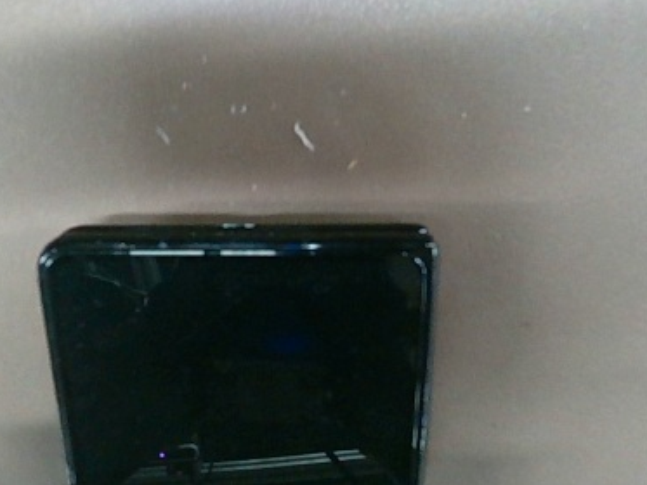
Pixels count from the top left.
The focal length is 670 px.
Operator: Find the phone and give the pixel. Format: JSON
Robot: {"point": [241, 376]}
Operator: Would you say the surface at 267,170 sits under 31 cm away from the camera? Format: JSON
Robot: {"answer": true}
Operator: Are the camera and the surface at 0,272 less than 7 cm apart? Format: JSON
Robot: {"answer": false}
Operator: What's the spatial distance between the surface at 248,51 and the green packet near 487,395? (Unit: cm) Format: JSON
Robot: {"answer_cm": null}
